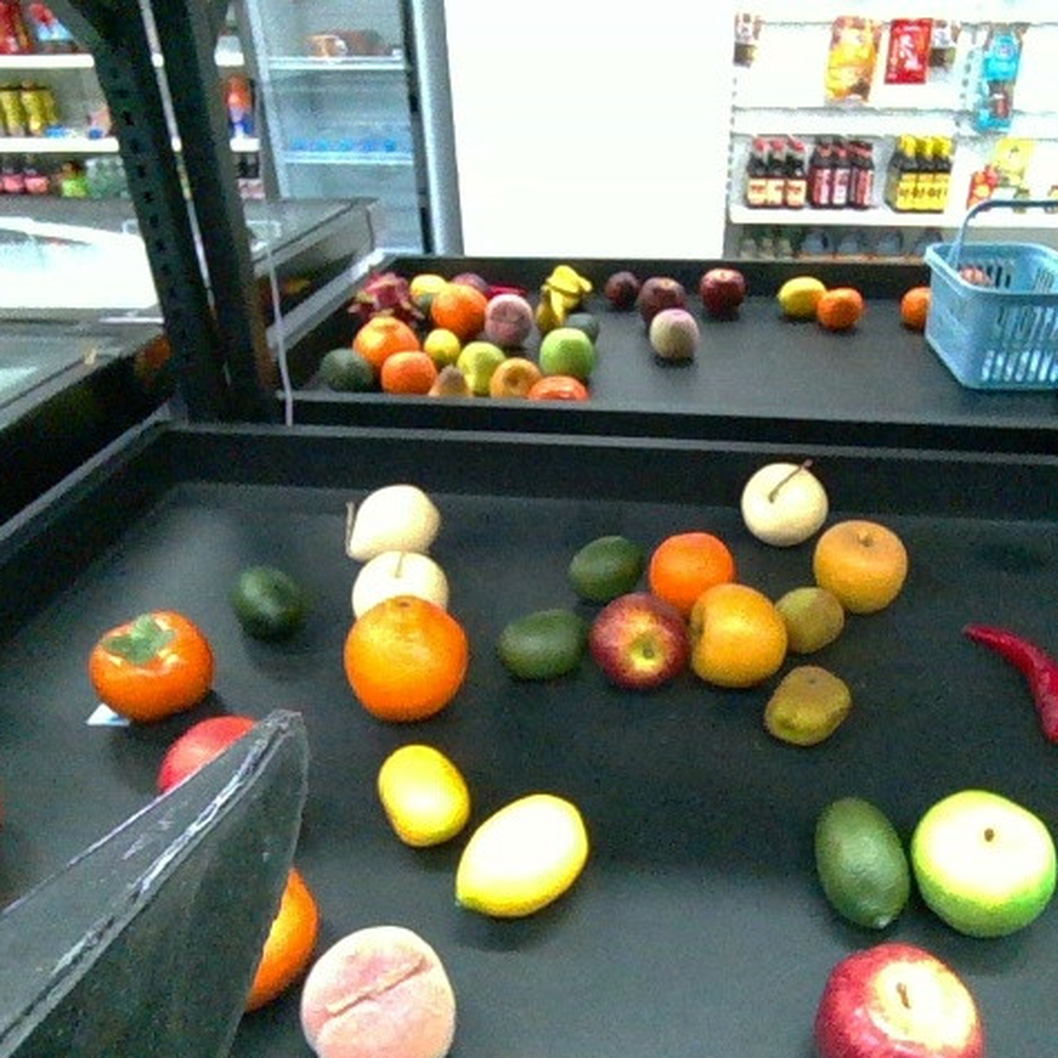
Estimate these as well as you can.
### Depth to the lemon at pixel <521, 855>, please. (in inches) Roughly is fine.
Around 22in.

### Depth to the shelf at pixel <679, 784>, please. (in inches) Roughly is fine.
Around 27in.

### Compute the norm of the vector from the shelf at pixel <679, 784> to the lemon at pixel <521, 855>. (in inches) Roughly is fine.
Somewhere around 6in.

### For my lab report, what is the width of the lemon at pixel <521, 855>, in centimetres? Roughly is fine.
Roughly 7cm.

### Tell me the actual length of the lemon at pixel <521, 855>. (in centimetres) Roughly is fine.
My estimate is 9cm.

